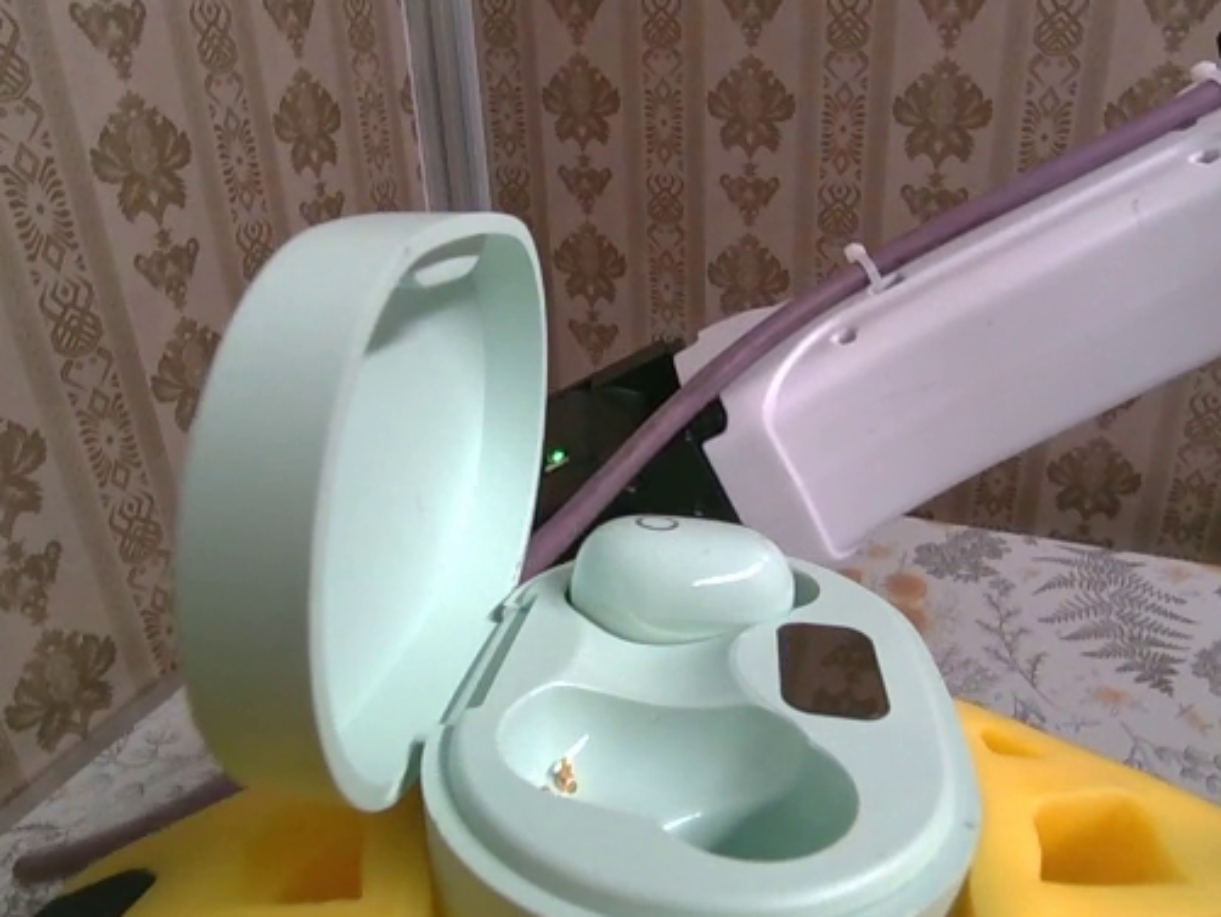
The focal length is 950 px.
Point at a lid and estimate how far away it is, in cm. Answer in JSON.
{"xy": [356, 509], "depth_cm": 8.6}
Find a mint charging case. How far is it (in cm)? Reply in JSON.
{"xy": [696, 774], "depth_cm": 7.6}
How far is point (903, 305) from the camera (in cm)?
22.6
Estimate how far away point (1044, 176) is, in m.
0.234
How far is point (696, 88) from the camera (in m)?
0.720
